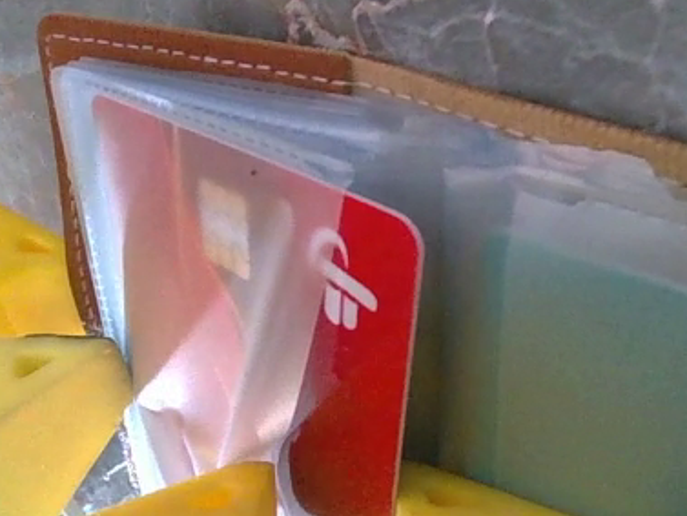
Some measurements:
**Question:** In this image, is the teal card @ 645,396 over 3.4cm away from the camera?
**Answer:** yes

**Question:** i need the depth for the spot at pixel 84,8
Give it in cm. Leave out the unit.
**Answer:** 13.1

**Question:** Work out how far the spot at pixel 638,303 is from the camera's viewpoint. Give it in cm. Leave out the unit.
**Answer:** 6.2

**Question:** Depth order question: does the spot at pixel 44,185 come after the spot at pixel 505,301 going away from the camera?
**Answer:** yes

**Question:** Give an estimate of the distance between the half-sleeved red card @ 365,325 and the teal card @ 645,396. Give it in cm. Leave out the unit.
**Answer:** 2.6

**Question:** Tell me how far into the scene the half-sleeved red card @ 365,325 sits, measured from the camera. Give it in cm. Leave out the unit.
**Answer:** 7.0

